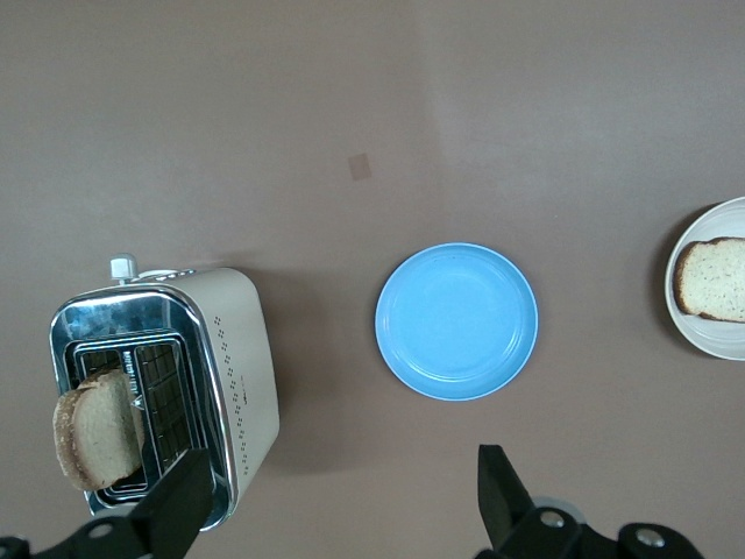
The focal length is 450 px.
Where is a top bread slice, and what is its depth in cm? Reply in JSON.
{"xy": [710, 267], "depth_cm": 54.3}
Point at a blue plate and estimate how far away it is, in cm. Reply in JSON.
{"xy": [456, 315], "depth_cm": 56.9}
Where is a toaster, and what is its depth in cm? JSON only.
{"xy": [184, 331], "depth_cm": 40.5}
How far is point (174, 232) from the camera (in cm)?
57.8
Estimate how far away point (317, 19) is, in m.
0.535
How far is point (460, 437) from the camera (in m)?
0.600
